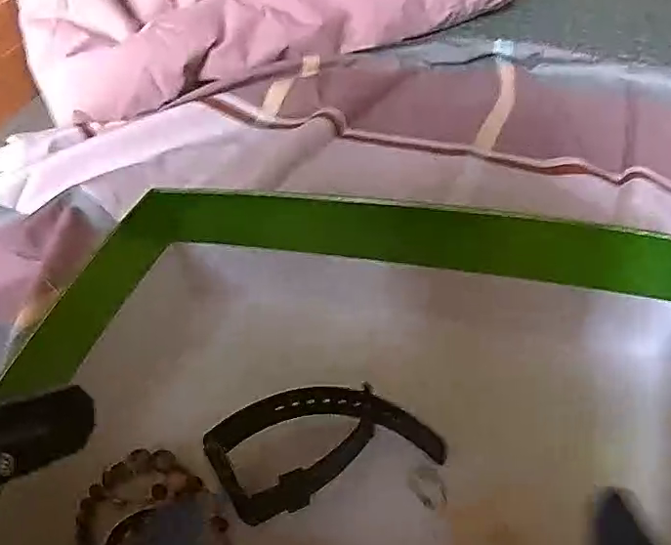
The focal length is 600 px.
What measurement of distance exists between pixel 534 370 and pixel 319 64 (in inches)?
15.42

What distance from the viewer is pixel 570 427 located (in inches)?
9.48

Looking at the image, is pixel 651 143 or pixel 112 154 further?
pixel 112 154

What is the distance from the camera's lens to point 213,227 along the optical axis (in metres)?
0.308

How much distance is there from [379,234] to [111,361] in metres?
0.147

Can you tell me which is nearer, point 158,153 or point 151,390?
point 151,390

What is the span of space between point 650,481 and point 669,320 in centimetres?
7.4

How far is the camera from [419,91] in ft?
1.674

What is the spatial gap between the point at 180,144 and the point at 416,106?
0.199m

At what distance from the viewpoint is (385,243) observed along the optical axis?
0.274 meters

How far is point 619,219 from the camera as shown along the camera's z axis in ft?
1.117

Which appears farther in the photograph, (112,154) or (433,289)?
(112,154)

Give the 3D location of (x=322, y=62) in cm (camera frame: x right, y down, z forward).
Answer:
(-1.5, -20.2, 55.6)

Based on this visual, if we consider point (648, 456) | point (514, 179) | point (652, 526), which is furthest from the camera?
point (514, 179)

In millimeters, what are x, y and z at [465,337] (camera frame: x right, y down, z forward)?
(63, 31, 286)

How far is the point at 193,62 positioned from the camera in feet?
1.761

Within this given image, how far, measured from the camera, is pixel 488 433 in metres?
0.247

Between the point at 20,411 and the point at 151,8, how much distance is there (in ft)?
1.840

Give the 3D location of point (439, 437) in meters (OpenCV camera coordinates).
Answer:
(0.042, 0.066, 0.235)

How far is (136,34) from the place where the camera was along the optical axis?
0.523m

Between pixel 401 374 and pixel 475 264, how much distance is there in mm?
62

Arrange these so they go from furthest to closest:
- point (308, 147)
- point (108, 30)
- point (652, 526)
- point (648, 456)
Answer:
point (108, 30) → point (308, 147) → point (648, 456) → point (652, 526)

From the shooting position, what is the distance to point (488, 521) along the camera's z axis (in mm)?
164
